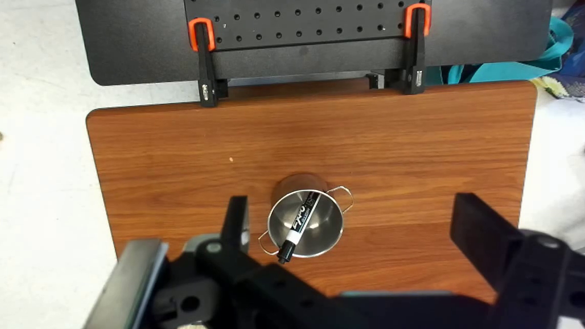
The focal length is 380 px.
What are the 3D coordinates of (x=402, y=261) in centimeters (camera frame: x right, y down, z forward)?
(16.3, 14.5, 56.3)

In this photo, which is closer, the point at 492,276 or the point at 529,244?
the point at 529,244

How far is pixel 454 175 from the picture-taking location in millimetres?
523

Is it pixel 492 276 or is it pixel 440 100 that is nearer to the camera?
pixel 492 276

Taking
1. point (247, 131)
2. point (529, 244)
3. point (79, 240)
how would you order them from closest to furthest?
point (529, 244) < point (247, 131) < point (79, 240)

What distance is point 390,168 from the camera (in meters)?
0.518

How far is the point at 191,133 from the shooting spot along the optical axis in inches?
19.79

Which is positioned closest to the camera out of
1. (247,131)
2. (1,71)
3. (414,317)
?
(414,317)

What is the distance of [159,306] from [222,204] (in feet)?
1.445

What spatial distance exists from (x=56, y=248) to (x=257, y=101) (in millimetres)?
1263

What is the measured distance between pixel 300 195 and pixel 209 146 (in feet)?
0.463

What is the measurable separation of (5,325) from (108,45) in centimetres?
157.8

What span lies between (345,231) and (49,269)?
1341 mm

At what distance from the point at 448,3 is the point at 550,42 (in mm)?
624

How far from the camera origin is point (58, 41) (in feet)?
3.772

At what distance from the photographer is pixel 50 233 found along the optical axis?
1352mm

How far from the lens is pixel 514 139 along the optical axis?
0.508 m

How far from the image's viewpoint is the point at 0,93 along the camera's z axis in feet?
3.923

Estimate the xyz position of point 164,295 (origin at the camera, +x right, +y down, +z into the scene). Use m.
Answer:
(-0.034, 0.035, 0.100)

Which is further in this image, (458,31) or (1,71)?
(1,71)

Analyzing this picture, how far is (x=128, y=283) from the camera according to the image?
3.64 inches

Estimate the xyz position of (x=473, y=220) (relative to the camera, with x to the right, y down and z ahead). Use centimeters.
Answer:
(6.7, 2.1, 14.1)

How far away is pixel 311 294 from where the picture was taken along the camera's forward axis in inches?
3.36
